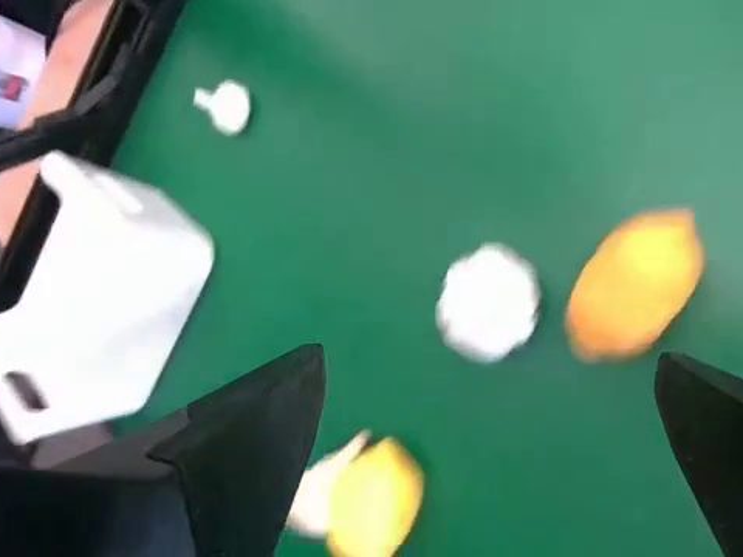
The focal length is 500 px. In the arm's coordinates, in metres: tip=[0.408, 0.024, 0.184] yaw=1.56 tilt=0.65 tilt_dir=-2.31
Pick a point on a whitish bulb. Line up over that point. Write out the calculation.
Whitish bulb: pixel (489, 296)
Going straight down, the gripper lands at: (622, 334)
Error right in the picture ≈ -0.067 m
Error up in the picture ≈ 0.018 m
Picture right, in the arm's axes = (cos(yaw), sin(yaw)) = (cos(1.56), sin(1.56)) = (0.011, 1.000)
Picture up, in the arm's axes = (-sin(yaw), cos(yaw)) = (-1.000, 0.011)
Move = error right × picture right + error up × picture up = -0.067 × (0.011, 1.000) + 0.018 × (-1.000, 0.011) = (-0.019, -0.067) m
Goal = tip + move = (0.408, 0.024) + (-0.019, -0.067) = (0.389, -0.043) m
Distance to move = √((-0.019)² + (-0.067)²) = 0.070 m
Lined up to begin with (within 0.02 m)? 0.070 ≥ 0.02, so no
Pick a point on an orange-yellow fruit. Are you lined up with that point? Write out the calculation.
Orange-yellow fruit: pixel (638, 280)
Going straight down, the gripper lands at: (622, 334)
Error right in the picture ≈ 0.008 m
Error up in the picture ≈ 0.025 m
Picture right, in the arm's axes = (cos(yaw), sin(yaw)) = (cos(1.56), sin(1.56)) = (0.011, 1.000)
Picture up, in the arm's axes = (-sin(yaw), cos(yaw)) = (-1.000, 0.011)
Move = error right × picture right + error up × picture up = 0.008 × (0.011, 1.000) + 0.025 × (-1.000, 0.011) = (-0.025, 0.008) m
Goal = tip + move = (0.408, 0.024) + (-0.025, 0.008) = (0.383, 0.032) m
Distance to move = √((-0.025)² + 0.008²) = 0.026 m
Lined up (within 0.02 m)? 0.026 ≥ 0.02, so no
